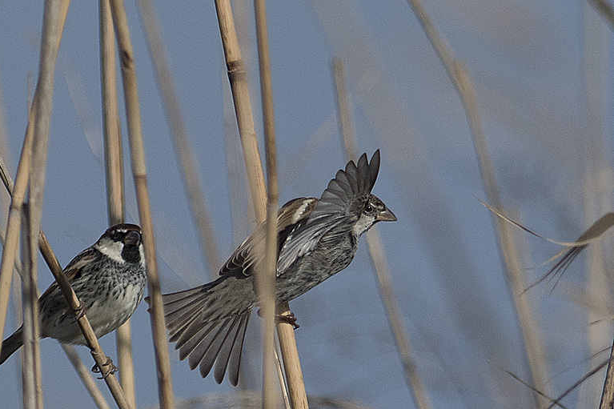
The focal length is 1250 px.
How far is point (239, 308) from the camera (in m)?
0.706
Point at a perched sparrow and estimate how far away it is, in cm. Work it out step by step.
Position in the image: (295, 269)
Edges: (179, 353), (379, 166)
Size in pixels = sqrt((379 - 179)^2 + (353 - 166)^2) = 274 px
Real size: about 14.5 cm
Depth = focal length * real size / size in pixels = 1250 * 14.5 / 274 = 66.1 cm
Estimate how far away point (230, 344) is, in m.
0.704
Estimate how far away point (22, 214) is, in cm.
52.0
